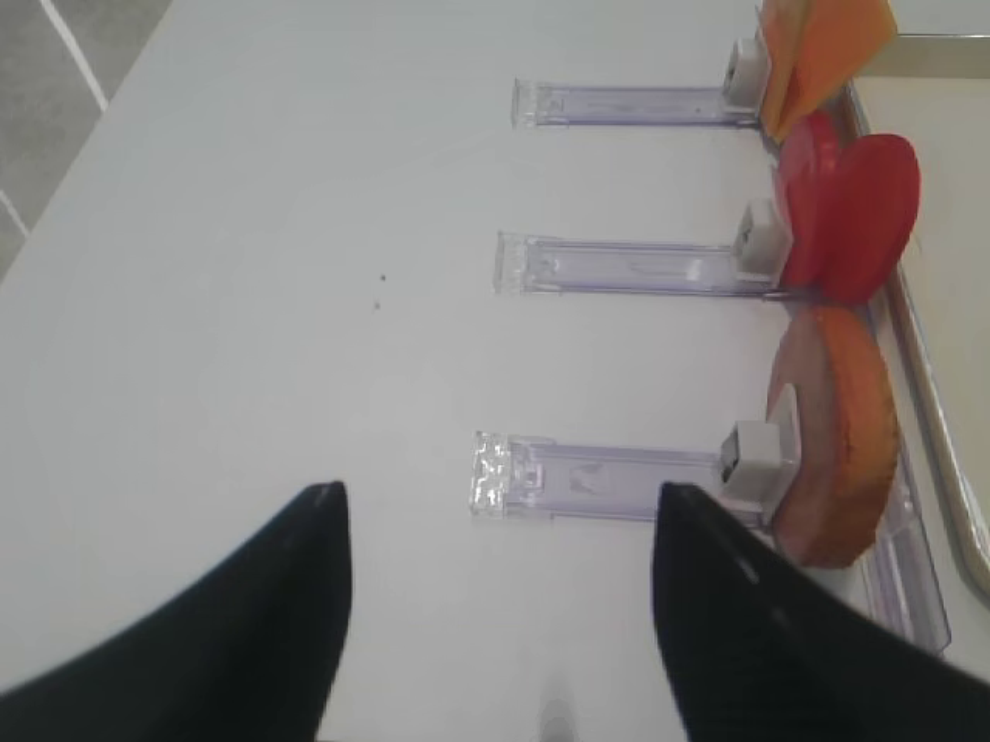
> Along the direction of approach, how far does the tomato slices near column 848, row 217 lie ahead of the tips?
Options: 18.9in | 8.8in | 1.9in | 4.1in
8.8in
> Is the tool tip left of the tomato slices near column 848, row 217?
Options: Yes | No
Yes
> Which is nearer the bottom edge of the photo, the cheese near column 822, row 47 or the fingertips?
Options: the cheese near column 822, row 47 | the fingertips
the fingertips
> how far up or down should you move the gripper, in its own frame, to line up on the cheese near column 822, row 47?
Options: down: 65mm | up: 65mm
up: 65mm
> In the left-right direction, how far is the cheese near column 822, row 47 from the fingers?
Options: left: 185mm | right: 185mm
right: 185mm
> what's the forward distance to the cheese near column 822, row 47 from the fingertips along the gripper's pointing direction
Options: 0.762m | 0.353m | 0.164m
0.353m
